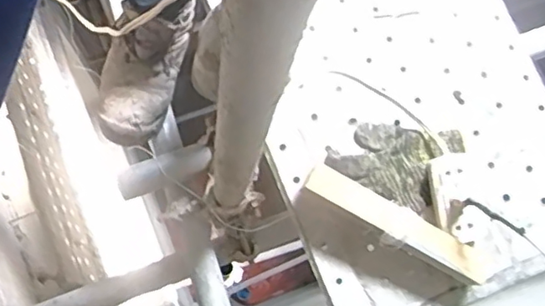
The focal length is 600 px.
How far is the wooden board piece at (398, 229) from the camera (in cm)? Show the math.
Edge pixels: (309, 172), (489, 277)
Actual size ≈ 27.4 cm
Size in the image = √((489 - 309)² + (277 - 172)²) = 208 px
Depth = focal length × actual size / size in the image = 600 × 27.4 / 208 = 79.0 cm
